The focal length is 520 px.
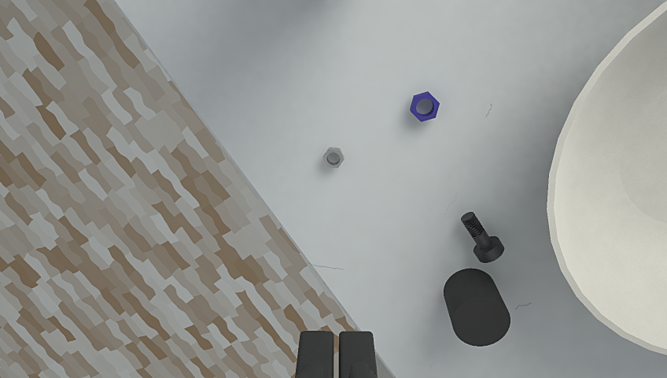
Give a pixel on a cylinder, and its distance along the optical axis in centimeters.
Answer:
(476, 308), 26.6 centimeters

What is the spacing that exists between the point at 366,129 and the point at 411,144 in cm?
2.5

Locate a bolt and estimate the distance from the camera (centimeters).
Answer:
(482, 239), 27.5 centimeters

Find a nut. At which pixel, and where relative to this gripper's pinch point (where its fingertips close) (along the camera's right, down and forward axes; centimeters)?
(330, 163), offset (-0.2, -5.0, 16.3)

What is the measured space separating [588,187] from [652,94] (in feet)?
0.18

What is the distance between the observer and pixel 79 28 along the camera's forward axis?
1059 mm

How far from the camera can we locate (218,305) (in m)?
1.25

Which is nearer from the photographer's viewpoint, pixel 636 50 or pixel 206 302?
pixel 636 50

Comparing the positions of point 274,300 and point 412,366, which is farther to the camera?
point 274,300

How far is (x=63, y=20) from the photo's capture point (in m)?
1.05

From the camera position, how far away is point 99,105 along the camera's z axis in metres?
1.11

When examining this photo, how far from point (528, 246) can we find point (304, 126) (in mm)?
139

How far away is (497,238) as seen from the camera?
0.914 ft

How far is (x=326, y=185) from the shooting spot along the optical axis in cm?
28.2

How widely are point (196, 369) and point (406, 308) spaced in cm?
115.1

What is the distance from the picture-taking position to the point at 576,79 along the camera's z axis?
0.844 ft

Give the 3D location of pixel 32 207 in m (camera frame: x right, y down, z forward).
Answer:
(-0.691, 0.042, 1.193)

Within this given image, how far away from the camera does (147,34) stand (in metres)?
0.26

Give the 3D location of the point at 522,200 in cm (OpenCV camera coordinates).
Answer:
(10.1, 0.6, 27.9)
